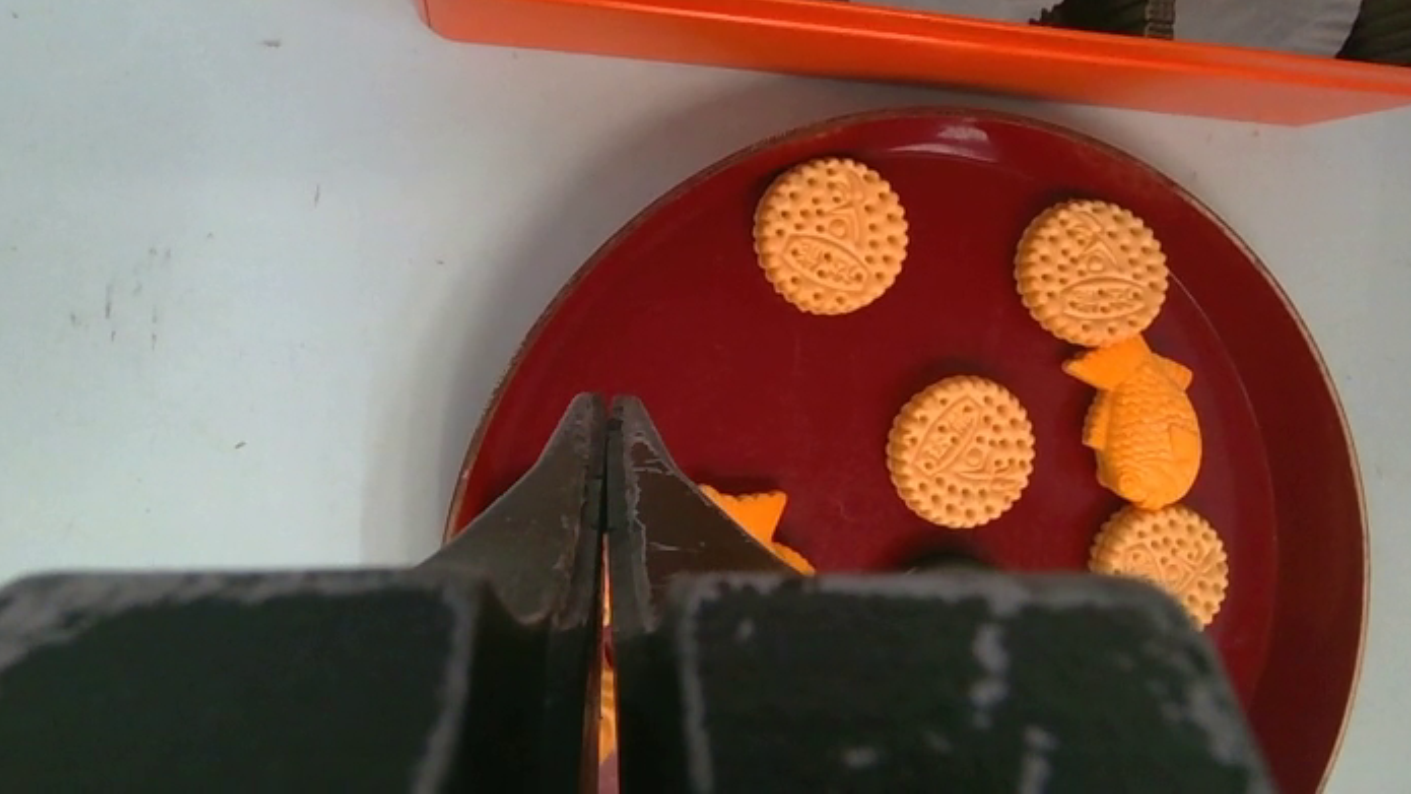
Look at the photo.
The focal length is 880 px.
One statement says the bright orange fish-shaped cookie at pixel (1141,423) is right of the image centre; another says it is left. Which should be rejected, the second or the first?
The second
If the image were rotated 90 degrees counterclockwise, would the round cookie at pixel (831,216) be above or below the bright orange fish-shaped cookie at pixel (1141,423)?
Below
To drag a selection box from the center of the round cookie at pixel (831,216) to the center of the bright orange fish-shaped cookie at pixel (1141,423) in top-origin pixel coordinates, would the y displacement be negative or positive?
Positive
